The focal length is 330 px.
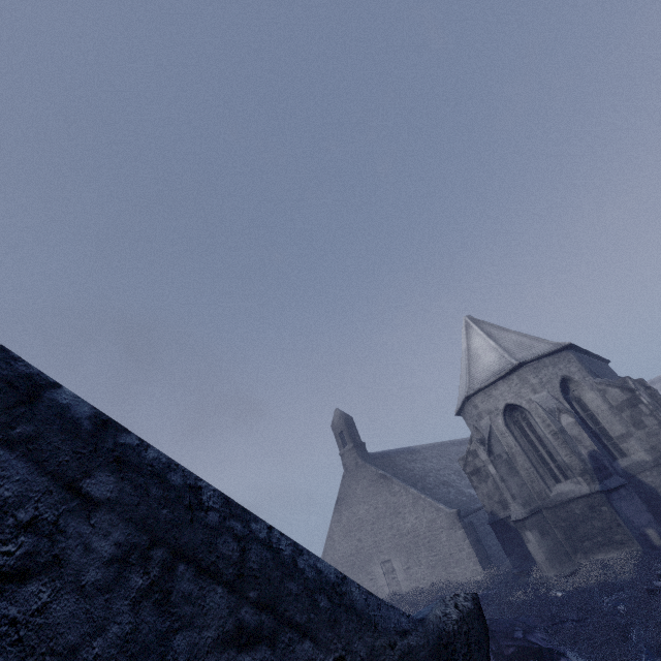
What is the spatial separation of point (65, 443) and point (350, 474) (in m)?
26.7

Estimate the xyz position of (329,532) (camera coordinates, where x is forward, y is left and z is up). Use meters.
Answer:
(25.97, 0.04, -15.87)

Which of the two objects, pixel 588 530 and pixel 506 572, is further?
pixel 506 572

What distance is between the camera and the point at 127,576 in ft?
3.51

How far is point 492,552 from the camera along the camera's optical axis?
63.5ft

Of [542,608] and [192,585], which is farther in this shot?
[542,608]

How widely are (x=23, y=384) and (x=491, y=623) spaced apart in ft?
41.2

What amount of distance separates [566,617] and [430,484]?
14.6 m

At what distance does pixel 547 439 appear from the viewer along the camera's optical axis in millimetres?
13883

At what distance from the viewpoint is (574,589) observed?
10367 mm

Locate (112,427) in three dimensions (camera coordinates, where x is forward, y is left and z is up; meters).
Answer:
(1.39, 0.92, -0.41)

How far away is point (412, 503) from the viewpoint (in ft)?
69.3

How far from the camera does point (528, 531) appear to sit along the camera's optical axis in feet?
42.3

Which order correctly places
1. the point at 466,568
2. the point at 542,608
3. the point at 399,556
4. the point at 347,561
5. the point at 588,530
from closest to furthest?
the point at 542,608 < the point at 588,530 < the point at 466,568 < the point at 399,556 < the point at 347,561

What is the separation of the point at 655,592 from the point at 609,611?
48.3 inches

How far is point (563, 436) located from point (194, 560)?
1597 centimetres

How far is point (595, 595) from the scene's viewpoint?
9383 millimetres

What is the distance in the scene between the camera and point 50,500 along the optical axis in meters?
1.08

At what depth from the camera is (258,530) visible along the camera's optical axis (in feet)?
4.75

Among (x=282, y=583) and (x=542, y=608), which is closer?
(x=282, y=583)

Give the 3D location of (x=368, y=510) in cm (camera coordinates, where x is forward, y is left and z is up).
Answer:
(2388, -272, -1302)

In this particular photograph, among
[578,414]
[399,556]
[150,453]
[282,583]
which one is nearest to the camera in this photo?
[282,583]

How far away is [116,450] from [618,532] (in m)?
16.8
